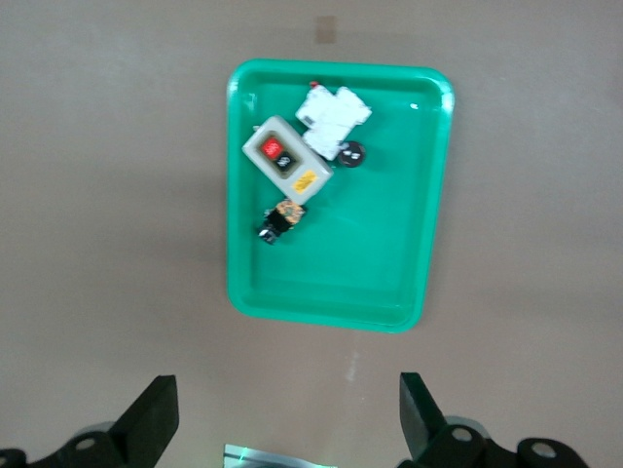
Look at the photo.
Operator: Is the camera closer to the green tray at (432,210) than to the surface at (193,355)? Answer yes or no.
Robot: Yes.
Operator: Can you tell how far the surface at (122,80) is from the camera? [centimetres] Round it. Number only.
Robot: 49
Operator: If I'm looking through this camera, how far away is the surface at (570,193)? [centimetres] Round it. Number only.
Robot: 46
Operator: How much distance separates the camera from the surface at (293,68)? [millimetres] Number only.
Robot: 434
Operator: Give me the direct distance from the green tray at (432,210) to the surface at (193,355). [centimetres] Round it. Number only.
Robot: 42
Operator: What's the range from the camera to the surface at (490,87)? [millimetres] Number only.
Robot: 436
